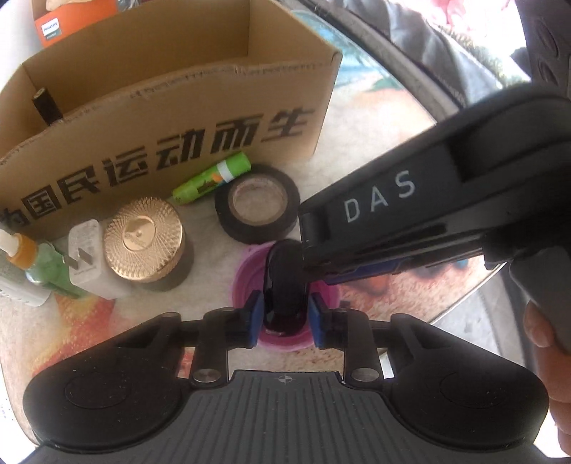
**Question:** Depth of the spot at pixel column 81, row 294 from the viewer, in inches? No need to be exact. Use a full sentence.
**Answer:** Seen from the camera, the spot at pixel column 81, row 294 lies at a depth of 6 in.

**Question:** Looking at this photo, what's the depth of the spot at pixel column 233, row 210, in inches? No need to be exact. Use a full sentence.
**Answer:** The distance between the lens and the spot at pixel column 233, row 210 is 8 in.

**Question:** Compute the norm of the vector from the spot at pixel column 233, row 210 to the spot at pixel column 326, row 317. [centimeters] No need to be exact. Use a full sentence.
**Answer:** The distance separating the spot at pixel column 233, row 210 and the spot at pixel column 326, row 317 is roughly 12 cm.

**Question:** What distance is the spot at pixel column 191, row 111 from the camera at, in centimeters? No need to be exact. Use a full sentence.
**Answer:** Along the camera's viewing axis, the spot at pixel column 191, row 111 is 14 cm out.

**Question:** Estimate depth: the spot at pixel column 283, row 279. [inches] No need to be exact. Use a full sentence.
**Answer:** The range from the camera to the spot at pixel column 283, row 279 is 6 in.

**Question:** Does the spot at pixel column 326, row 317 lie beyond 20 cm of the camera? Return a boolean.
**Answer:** False

